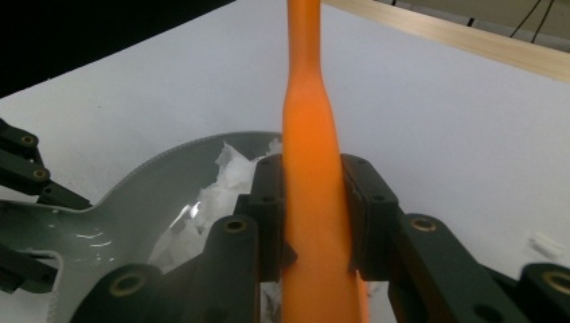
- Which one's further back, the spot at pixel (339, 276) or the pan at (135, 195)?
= pan at (135, 195)
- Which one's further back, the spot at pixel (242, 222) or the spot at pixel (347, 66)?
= spot at pixel (347, 66)
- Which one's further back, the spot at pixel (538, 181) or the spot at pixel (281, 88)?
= spot at pixel (281, 88)
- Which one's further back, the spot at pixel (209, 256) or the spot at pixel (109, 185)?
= spot at pixel (109, 185)
